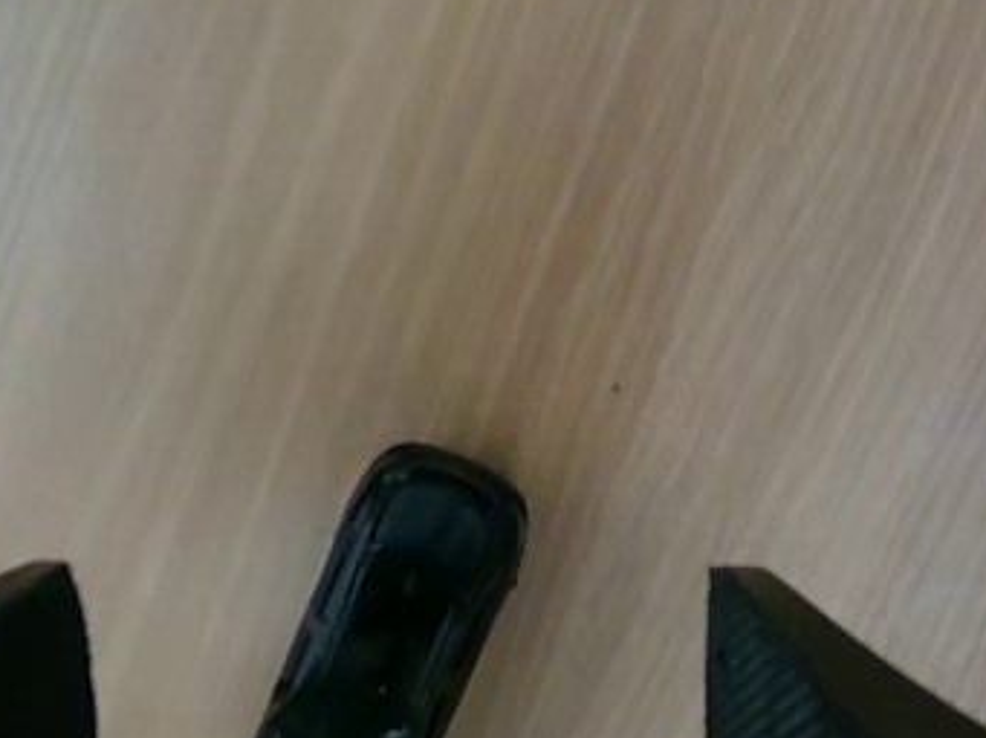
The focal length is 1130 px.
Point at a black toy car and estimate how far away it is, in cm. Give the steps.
Pixel: (417, 577)
Edge pixels: (307, 617), (460, 686)
Apparent span = √((460 − 307)² + (686 − 617)²) = 168 px
Real span ≈ 2.6 cm
Distance from the camera = focal length × real span ÷ apparent span = 1130 × 2.6 ÷ 168 = 17.5 cm
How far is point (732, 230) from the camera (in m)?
0.183
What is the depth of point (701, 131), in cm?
18.2
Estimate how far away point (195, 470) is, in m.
0.188
